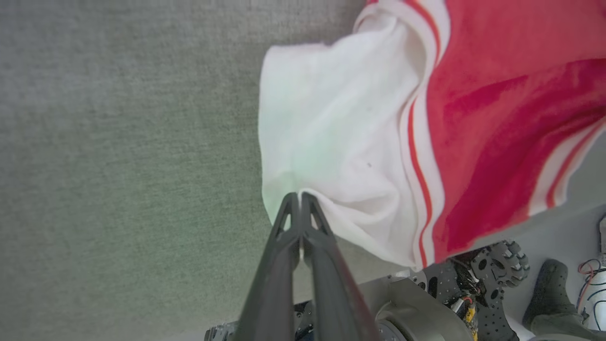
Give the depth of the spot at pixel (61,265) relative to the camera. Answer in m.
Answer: 0.115 m
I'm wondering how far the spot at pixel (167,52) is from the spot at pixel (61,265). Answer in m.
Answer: 0.123 m
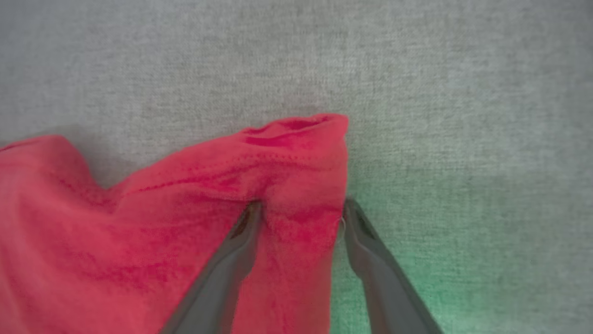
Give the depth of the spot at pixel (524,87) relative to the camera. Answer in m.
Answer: 0.089 m
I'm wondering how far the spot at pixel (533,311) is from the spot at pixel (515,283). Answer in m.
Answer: 0.015 m
